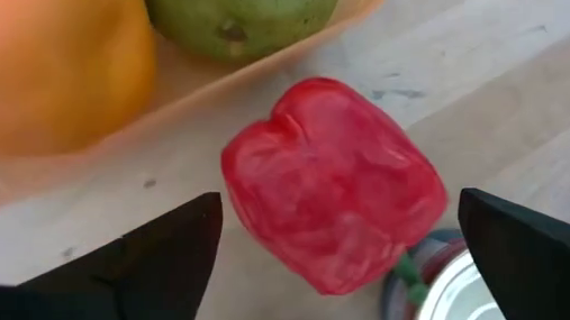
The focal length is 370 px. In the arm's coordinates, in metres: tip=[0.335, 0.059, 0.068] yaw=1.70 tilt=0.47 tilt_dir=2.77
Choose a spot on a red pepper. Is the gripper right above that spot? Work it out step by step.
Red pepper: pixel (329, 182)
Going straight down, the gripper lands at: (331, 199)
Offset right in the image ≈ 0.000 m
Offset up in the image ≈ 0.005 m
Image right, in the arm's axes = (cos(yaw), sin(yaw)) = (cos(1.70), sin(1.70)) = (-0.129, 0.992)
Image up, in the arm's axes = (-sin(yaw), cos(yaw)) = (-0.992, -0.129)
Move = offset right × image right + offset up × image up = 0.000 × (-0.129, 0.992) + 0.005 × (-0.992, -0.129) = (-0.005, -0.001) m
New position = tip + move = (0.335, 0.059) + (-0.005, -0.001) = (0.330, 0.058) m
Length of the move = √((-0.005)² + (-0.001)²) = 0.005 m
Lined up (within 0.02 m)? 0.005 < 0.02, so yes
